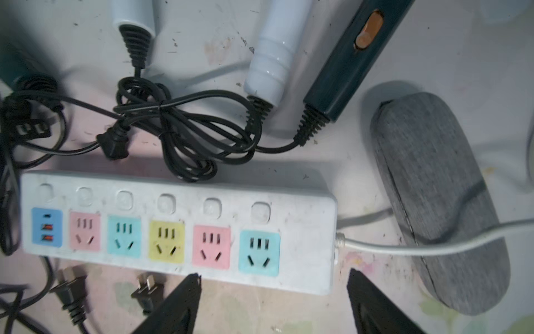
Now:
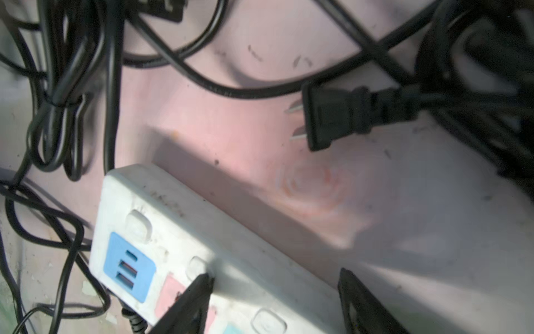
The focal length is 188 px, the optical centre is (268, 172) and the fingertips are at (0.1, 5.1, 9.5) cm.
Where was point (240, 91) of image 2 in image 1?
[84, 149]
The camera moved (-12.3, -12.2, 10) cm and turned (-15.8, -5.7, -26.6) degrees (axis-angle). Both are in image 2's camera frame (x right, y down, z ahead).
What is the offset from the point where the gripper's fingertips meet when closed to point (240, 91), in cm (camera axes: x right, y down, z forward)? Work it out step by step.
Same point in image 1: (84, 149)
Lens distortion: small
Corrected for the turn = (84, 149) rotated by (15.8, 5.7, 26.6) degrees = (138, 17)
Disparity in x = 138 − 240 = -102 px
Pixels from centre = 138 − 268 = -130 px
Depth = (focal length × move right − pixels from centre × move ahead) / disparity = (188 × (-12.3) − (-130) × 10) / (-102) = (-2312.4 − (-1300)) / (-102) = -1012.4 / (-102) = 9.9 cm
Right of the camera ≈ -1.5 cm
Down from the camera ≈ -4.0 cm
From the fingertips = (right, down, depth) − fingertips = (-1.5, -4.0, 9.9) − (0.1, 5.1, 9.5) = (-1.6, -9.1, 0.4) cm
Between the fingers? no
